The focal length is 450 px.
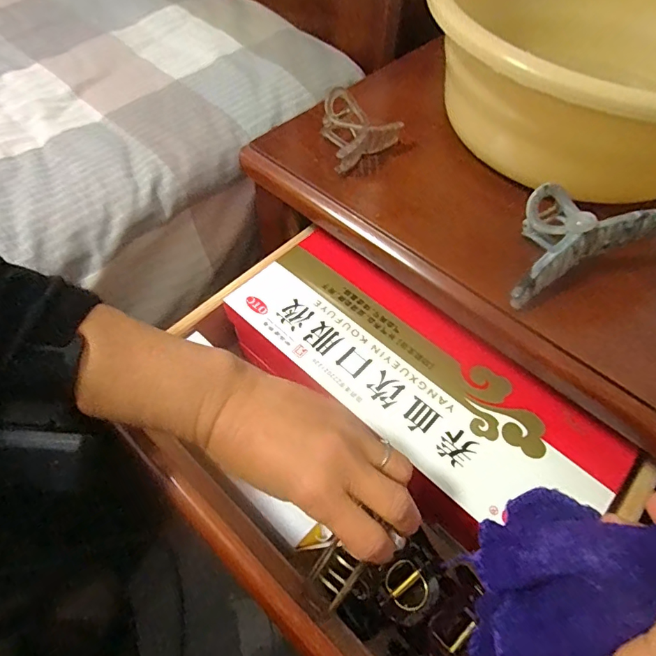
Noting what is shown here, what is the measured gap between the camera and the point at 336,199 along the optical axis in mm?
383

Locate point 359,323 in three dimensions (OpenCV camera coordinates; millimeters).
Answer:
(28, -4, 390)

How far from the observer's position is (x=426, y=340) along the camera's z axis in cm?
38.3

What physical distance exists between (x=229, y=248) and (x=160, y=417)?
30.5cm

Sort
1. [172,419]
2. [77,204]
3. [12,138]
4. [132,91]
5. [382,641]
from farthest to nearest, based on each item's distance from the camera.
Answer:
[132,91] > [12,138] > [77,204] > [382,641] > [172,419]

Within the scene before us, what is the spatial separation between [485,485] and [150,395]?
9.20 inches

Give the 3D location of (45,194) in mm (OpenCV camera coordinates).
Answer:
(-259, -122, 411)

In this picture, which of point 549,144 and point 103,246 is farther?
point 103,246

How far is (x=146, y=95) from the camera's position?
0.497 m

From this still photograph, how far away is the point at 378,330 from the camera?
38.7cm

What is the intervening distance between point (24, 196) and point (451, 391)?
415mm

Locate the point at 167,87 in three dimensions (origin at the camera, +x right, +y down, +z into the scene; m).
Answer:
(-0.182, -0.271, 0.507)

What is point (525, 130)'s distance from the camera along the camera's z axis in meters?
0.364

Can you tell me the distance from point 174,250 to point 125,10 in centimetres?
36.1

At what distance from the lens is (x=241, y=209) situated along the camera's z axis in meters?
0.498

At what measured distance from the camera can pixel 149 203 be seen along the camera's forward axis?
1.408 feet

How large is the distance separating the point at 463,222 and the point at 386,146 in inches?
4.14

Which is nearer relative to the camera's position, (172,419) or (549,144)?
(172,419)

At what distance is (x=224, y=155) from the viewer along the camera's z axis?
46.5 centimetres

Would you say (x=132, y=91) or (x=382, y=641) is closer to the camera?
(x=382, y=641)

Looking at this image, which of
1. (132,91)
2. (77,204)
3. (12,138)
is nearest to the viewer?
(77,204)

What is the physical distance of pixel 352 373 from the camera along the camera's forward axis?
36.5 cm

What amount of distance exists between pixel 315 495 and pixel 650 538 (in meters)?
0.140
